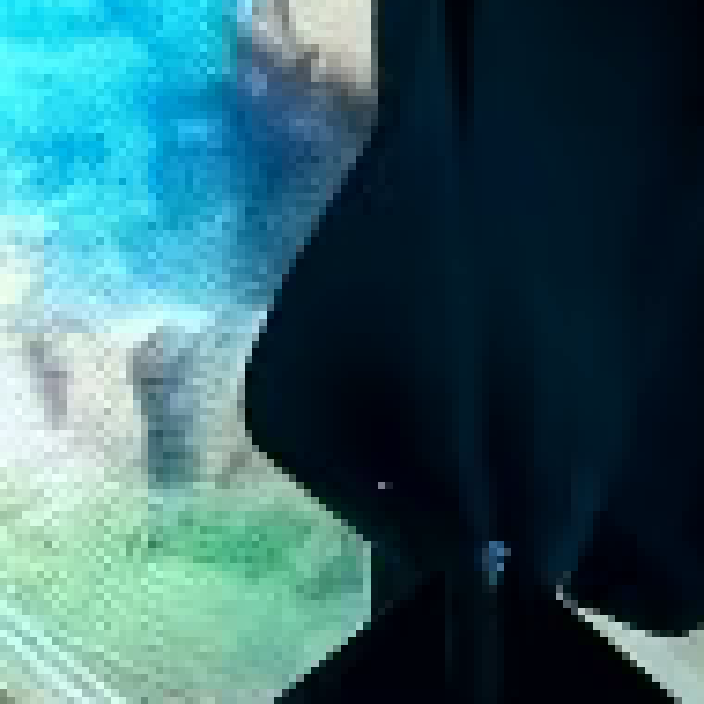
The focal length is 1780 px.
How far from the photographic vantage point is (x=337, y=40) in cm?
25.3

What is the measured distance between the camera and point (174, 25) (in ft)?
0.782

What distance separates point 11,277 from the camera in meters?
0.234

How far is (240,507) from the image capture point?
0.264 metres

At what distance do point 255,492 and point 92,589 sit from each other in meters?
0.028

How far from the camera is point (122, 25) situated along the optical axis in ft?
0.769

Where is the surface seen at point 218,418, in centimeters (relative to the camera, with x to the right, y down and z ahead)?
(-1.9, 1.0, 25.8)

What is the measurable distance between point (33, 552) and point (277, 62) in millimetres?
75

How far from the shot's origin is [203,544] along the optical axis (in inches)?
10.30

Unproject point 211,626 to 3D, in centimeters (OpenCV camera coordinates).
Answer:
(-2.1, 4.1, 26.6)

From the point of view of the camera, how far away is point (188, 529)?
0.260 m

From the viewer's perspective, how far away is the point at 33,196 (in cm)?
23.3

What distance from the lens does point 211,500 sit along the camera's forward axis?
0.261 m

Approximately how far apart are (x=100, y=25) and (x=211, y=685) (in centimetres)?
10.0

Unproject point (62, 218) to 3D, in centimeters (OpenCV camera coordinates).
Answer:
(-3.8, -1.7, 23.6)

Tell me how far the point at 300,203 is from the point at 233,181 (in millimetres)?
12
